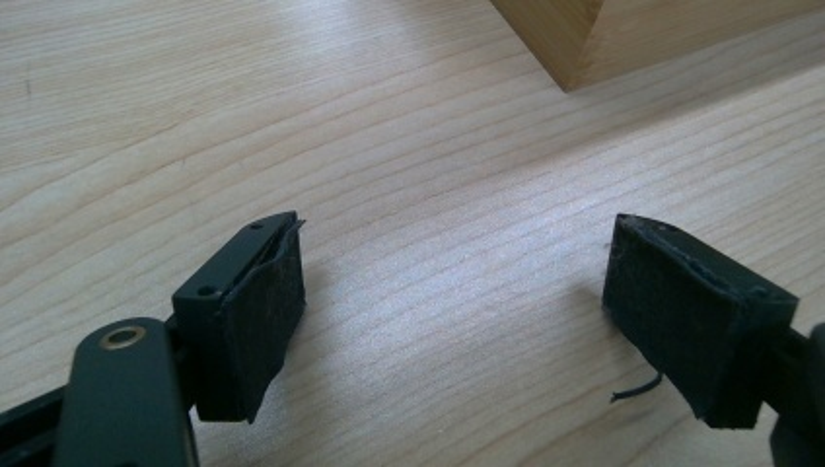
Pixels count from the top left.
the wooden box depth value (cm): 12.1
